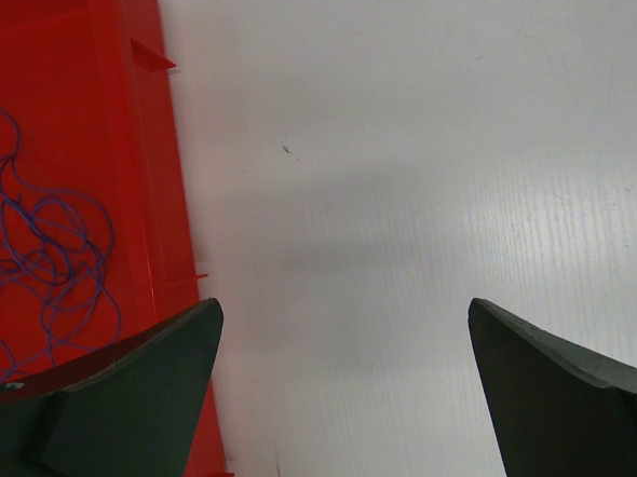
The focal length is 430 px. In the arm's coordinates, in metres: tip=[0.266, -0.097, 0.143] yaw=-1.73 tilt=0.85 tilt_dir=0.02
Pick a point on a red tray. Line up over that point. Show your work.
Red tray: at (84, 89)
Going straight down, the gripper lands at: (387, 275)
Error right in the picture ≈ -0.221 m
Error up in the picture ≈ 0.136 m
Picture right, in the arm's axes = (cos(yaw), sin(yaw)) = (cos(-1.73), sin(-1.73)) = (-0.159, -0.987)
Picture up, in the arm's axes = (-sin(yaw), cos(yaw)) = (0.987, -0.159)
Move = error right × picture right + error up × picture up = -0.221 × (-0.159, -0.987) + 0.136 × (0.987, -0.159) = (0.169, 0.197) m
New position = tip + move = (0.266, -0.097) + (0.169, 0.197) = (0.435, 0.100) m
Distance to move = √(0.169² + 0.197²) = 0.260 m
Already lined up (within 0.02 m)? 0.260 ≥ 0.02, so no
